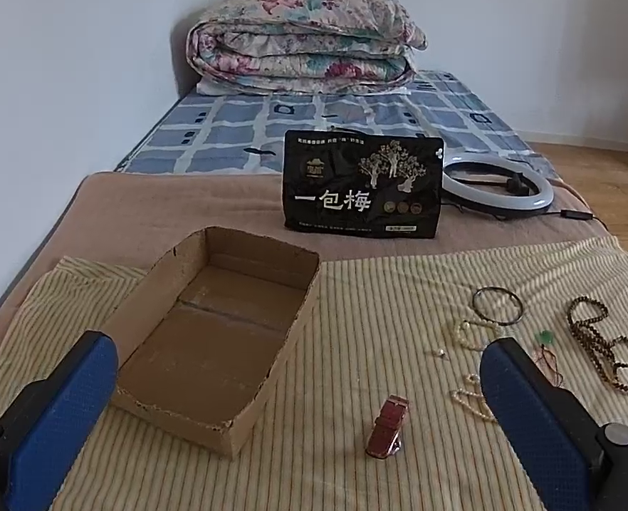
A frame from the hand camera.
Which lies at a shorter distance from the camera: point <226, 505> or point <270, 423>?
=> point <226, 505>
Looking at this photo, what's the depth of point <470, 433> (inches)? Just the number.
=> 15.4
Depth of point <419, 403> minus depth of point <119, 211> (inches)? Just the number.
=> -10.8
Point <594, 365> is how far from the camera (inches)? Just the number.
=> 17.5
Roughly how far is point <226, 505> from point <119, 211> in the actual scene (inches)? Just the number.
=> 20.9
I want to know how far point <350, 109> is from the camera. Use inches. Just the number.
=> 47.2
